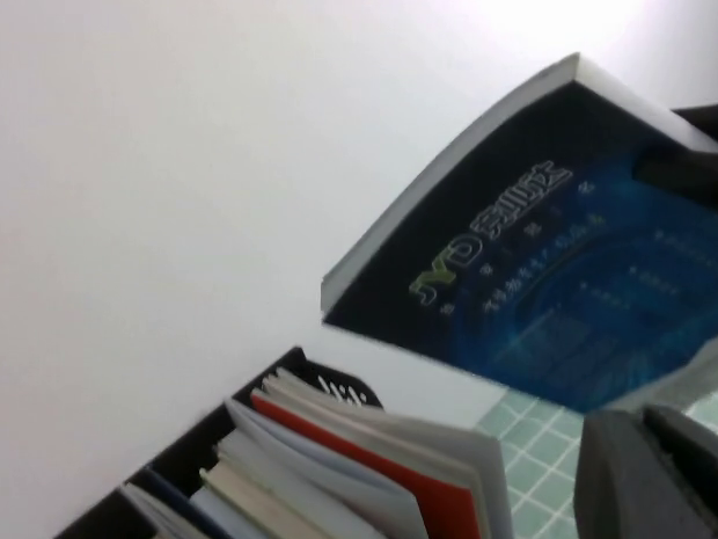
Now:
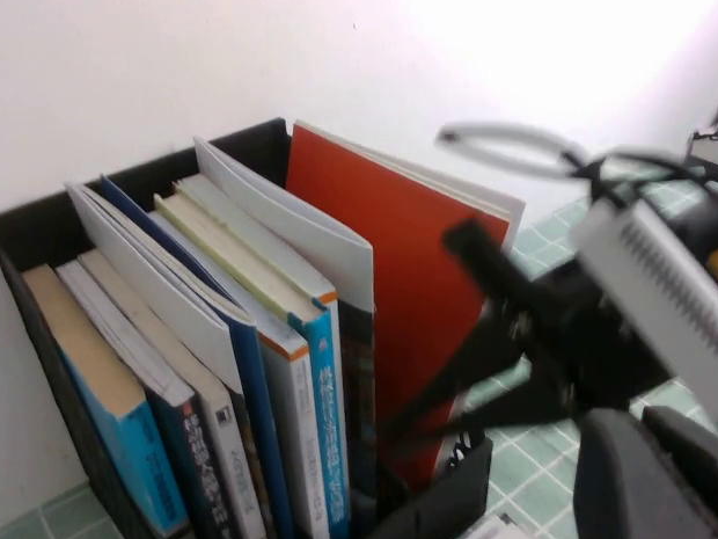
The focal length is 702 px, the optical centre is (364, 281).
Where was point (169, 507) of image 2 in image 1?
out of view
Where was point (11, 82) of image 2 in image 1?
[48, 419]
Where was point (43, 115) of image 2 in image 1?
[83, 433]
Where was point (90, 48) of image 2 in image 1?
[112, 360]
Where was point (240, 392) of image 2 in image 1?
out of view
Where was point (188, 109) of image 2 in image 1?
[210, 373]
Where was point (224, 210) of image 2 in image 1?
[266, 471]
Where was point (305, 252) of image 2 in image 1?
[352, 504]
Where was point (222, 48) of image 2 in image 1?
[229, 310]
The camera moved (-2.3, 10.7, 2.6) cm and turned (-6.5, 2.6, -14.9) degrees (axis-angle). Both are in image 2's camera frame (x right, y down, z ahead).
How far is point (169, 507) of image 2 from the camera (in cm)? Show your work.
Match in image 1: out of view, so can't triangulate
Depth ≈ 46.1 cm
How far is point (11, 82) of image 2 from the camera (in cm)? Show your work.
Match in image 1: (48, 419)
Lens distortion: small
Without the rotation = (48, 419) rotated by (6.5, -2.6, 14.9) degrees = (-3, 250)
Disparity in y = 250 - 82 = 168 px
Pixels from centre = 250 - 281 = -31 px
Depth = (focal length × move down - pixels from centre × move ahead) / disparity = (702 × 10.7 - (-31) × 2.6) / 168 = (7511.4 - (-80.6)) / 168 = 7592 / 168 = 45.2 cm
